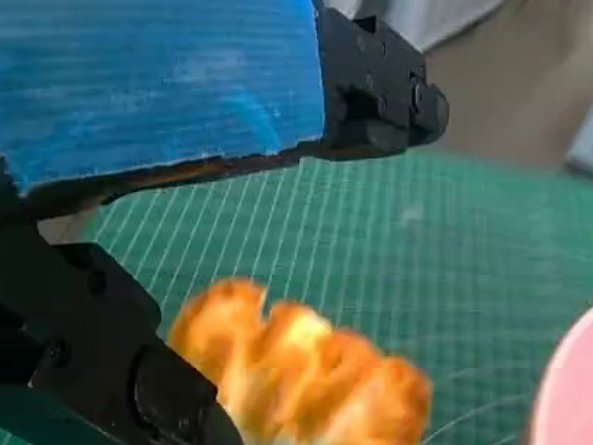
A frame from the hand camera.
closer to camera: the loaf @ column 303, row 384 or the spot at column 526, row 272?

Going with the loaf @ column 303, row 384.

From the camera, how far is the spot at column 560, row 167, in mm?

I'd say 1427 mm.

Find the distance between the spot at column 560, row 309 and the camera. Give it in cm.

Estimated at 30.9 cm.

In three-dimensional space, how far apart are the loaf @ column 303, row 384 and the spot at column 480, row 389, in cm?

Straight line: 10.4 cm.

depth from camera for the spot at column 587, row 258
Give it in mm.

It's roughly 337 mm from the lens.

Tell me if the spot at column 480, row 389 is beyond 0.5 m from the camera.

No.

